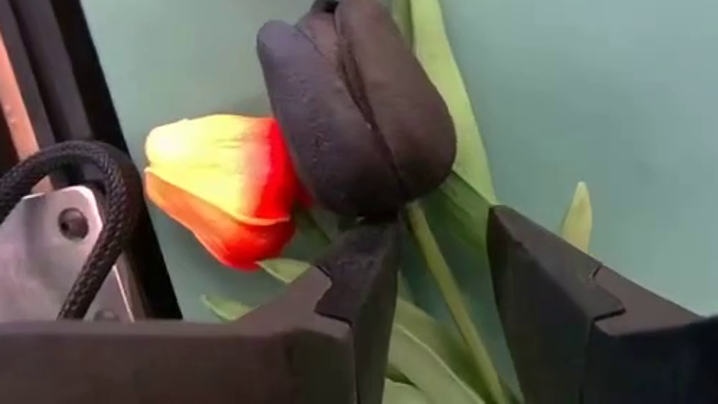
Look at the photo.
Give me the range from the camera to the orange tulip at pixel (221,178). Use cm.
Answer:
9.7
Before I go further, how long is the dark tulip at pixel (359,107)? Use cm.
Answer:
4.5
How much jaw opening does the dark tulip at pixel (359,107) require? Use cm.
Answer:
2.9
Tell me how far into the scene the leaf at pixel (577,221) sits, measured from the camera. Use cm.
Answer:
11.7
